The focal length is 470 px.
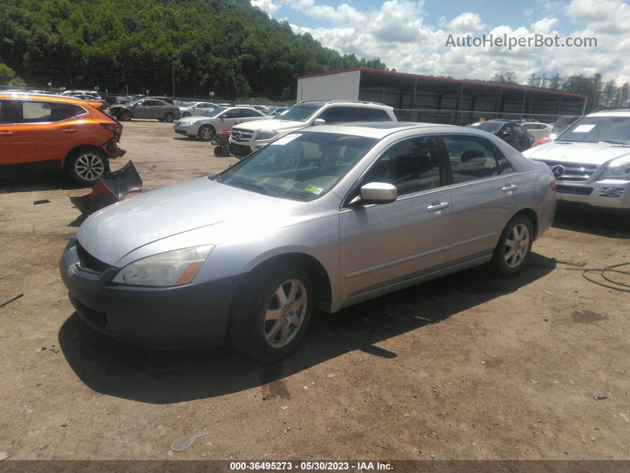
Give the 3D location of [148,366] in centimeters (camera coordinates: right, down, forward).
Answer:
(-114, 88, 322)

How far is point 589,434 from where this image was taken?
8.96 feet

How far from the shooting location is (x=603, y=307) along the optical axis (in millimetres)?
4469

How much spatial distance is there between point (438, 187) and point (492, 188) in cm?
76

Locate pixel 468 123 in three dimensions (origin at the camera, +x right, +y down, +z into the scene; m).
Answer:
(8.71, -6.40, 26.81)

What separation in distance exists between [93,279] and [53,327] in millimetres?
1023

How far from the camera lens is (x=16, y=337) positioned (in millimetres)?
3494

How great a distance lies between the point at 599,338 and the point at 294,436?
109 inches

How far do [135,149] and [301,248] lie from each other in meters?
14.7

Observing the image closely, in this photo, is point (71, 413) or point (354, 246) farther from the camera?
point (354, 246)

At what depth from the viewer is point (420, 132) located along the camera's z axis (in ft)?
13.9

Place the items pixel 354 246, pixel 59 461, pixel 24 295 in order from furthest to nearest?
pixel 24 295
pixel 354 246
pixel 59 461

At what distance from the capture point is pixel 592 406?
2.99 m

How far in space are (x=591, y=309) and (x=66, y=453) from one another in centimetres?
437

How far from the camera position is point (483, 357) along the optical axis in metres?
3.52

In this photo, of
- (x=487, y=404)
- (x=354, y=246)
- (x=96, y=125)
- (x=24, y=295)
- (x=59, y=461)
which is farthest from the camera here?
(x=96, y=125)

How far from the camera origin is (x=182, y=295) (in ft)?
9.21

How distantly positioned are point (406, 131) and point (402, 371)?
206 centimetres

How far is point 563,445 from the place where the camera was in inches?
104

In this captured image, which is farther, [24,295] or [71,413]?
[24,295]

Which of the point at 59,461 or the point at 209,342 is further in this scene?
the point at 209,342

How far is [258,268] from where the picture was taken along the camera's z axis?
119 inches

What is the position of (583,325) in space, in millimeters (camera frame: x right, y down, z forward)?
(2339, 770, 4113)
